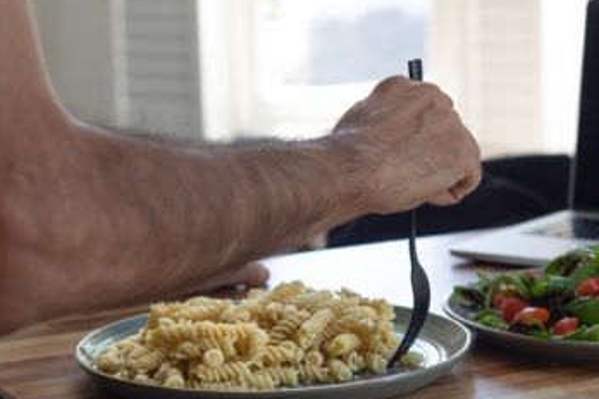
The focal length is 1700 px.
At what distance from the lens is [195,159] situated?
1199mm

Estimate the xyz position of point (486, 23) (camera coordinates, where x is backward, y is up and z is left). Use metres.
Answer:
(-3.57, 0.37, -0.39)

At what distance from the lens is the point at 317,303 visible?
1.45 meters

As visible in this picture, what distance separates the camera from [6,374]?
58.8 inches

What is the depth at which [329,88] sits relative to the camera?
4.09 metres

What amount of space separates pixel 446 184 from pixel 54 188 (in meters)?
0.40

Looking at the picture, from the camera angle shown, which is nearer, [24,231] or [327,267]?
[24,231]

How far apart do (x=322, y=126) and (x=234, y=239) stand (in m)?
2.83

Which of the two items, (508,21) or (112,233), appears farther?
(508,21)

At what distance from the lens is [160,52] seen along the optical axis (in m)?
3.99

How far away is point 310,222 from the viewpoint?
1260 mm

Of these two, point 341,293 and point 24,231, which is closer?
point 24,231

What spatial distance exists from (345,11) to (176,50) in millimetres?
424

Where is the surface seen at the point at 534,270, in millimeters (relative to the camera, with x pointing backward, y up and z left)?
(-1631, -69, -227)

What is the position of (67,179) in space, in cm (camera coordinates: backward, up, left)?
(-110, 1, 15)

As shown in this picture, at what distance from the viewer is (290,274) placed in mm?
1893

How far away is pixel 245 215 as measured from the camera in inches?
47.5

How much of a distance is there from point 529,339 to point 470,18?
2219 mm

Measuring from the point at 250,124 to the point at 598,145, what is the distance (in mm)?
2015

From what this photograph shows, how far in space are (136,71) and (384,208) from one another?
277 cm

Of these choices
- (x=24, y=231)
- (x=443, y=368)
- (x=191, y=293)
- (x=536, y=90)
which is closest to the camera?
(x=24, y=231)

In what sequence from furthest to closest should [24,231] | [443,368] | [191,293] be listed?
[191,293] > [443,368] > [24,231]

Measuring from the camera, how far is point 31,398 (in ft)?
4.63
